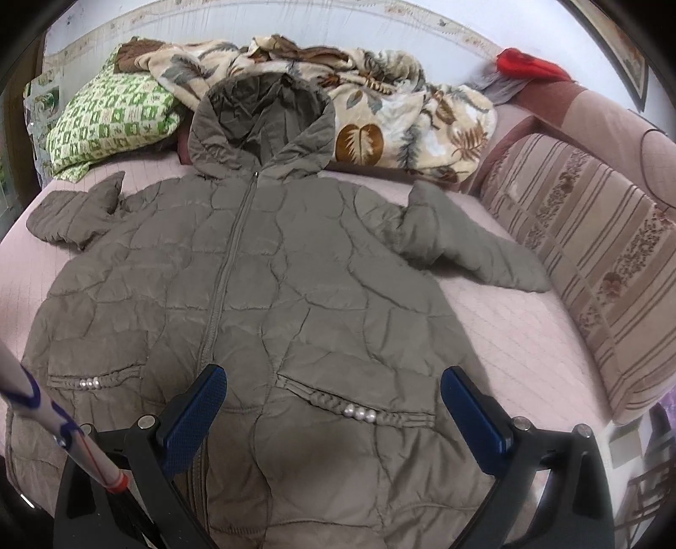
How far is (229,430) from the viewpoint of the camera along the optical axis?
160 millimetres

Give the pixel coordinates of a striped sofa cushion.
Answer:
(592, 254)

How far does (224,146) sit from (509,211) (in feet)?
2.328

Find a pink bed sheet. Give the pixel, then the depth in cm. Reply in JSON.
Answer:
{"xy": [507, 321], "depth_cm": 33.9}

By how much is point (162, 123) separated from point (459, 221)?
0.634m

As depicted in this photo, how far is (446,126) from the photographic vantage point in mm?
573

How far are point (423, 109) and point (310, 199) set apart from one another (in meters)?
0.449

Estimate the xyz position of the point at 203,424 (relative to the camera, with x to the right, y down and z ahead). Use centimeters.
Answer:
(-4.9, 5.0, 7.9)

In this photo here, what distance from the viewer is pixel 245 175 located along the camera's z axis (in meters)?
0.435

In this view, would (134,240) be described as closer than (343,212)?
Yes

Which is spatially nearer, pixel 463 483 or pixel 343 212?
pixel 463 483

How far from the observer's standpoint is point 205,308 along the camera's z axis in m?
0.233

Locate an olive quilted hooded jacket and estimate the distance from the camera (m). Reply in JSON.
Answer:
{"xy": [262, 270], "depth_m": 0.286}

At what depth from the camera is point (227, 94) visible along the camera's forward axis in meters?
0.349

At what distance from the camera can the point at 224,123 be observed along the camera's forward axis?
39.8 cm

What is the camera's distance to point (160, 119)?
0.374 meters

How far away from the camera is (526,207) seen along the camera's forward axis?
51.2 cm

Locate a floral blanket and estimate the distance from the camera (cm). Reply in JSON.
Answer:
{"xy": [380, 101], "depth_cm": 51.1}

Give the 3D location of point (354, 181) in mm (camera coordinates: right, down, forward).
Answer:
(47, -259, 574)

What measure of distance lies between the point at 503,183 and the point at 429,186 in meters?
0.389

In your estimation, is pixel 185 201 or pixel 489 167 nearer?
pixel 185 201
